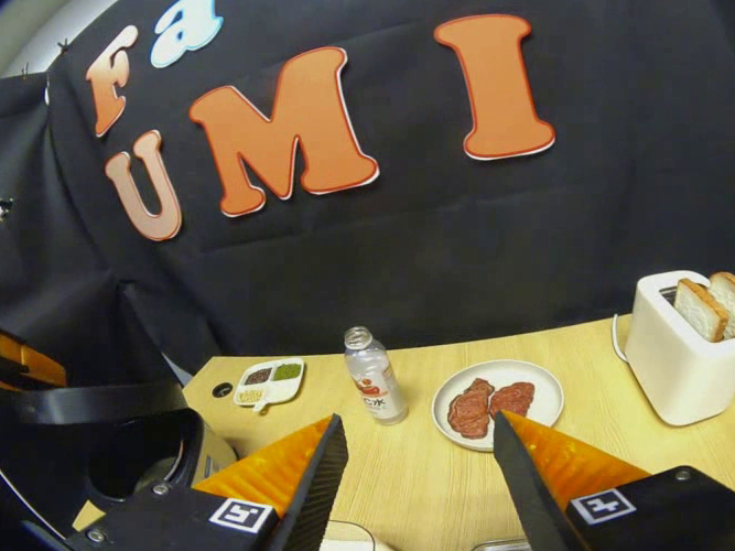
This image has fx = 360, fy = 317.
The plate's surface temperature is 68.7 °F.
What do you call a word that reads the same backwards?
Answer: A palindrome
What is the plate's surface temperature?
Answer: 68.7 °F
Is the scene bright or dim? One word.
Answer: Bright
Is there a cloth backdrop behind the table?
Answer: Yes, a cloth hangs behind the table.
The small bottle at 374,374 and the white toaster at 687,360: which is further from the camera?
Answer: the small bottle
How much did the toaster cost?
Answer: Can't tell from the photo.
